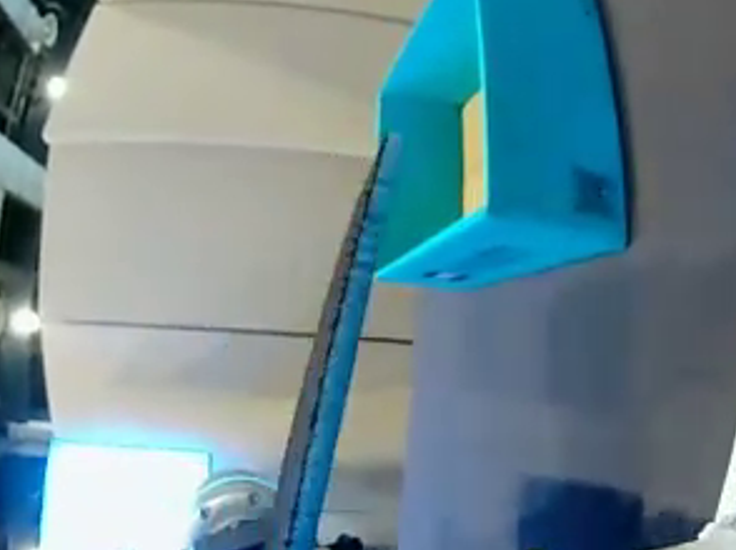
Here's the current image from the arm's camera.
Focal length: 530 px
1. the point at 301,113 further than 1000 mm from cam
Yes
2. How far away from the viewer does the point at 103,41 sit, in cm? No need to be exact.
182 cm
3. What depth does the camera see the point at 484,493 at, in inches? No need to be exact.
24 in
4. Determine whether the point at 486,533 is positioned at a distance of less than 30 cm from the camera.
No
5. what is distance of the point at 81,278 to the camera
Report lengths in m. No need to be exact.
1.75 m
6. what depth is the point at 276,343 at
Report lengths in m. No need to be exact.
1.91 m
